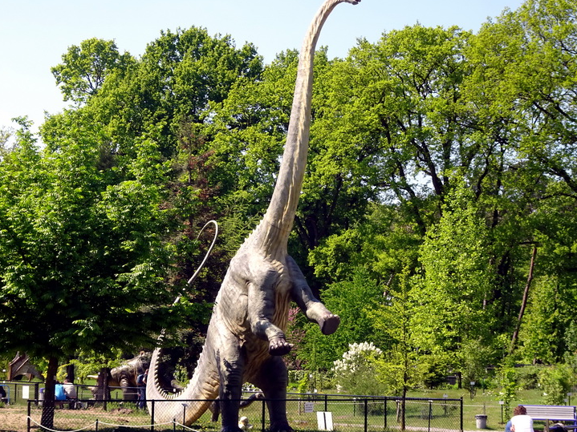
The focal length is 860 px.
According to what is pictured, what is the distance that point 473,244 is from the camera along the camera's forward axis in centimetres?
3441

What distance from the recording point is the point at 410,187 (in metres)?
41.3

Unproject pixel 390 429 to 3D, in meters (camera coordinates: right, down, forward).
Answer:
(2.60, 5.48, 22.03)

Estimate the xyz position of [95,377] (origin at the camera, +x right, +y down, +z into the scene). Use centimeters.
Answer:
(-1063, 886, 4711)

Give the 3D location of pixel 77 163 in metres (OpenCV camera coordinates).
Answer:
(-5.11, -1.26, 20.80)

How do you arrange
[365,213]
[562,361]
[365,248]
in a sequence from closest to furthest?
[562,361]
[365,248]
[365,213]

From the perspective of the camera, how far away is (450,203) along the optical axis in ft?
119

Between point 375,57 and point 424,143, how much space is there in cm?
491

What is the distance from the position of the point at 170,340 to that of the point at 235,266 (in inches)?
92.1

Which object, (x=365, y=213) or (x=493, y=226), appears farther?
(x=365, y=213)

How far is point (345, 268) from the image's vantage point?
142 feet

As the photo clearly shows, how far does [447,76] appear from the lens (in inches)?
1578

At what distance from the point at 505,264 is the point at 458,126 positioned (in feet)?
25.4

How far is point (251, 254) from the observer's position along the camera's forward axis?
785 inches

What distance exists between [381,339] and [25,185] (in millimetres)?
20508

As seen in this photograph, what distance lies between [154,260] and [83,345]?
243 cm

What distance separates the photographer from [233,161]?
47.2 meters

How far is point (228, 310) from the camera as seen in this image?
20433 mm

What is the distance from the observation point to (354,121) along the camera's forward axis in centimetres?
4047

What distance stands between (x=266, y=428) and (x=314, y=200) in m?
24.9

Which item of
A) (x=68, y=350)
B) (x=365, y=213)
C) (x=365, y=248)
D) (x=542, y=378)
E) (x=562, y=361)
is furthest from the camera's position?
(x=365, y=213)

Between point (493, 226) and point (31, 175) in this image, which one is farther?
point (493, 226)

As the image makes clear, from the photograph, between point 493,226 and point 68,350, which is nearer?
point 68,350
